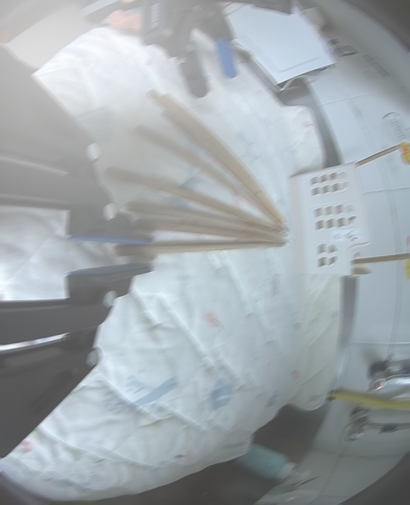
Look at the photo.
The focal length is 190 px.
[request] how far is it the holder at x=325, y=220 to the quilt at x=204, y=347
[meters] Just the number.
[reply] 0.266
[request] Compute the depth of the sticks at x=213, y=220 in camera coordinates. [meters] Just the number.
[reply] 0.170
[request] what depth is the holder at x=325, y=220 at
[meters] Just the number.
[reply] 0.263
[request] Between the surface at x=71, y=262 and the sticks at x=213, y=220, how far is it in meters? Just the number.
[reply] 0.120
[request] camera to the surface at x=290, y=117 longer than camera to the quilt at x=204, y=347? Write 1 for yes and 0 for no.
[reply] 1
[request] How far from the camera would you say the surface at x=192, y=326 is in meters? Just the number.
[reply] 0.152
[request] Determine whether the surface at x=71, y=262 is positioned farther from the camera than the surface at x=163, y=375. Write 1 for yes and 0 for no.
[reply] 0
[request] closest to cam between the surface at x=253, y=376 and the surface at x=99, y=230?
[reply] surface at x=99, y=230
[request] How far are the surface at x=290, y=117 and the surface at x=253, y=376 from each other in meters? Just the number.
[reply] 0.607
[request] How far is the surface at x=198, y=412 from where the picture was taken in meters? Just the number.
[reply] 0.146
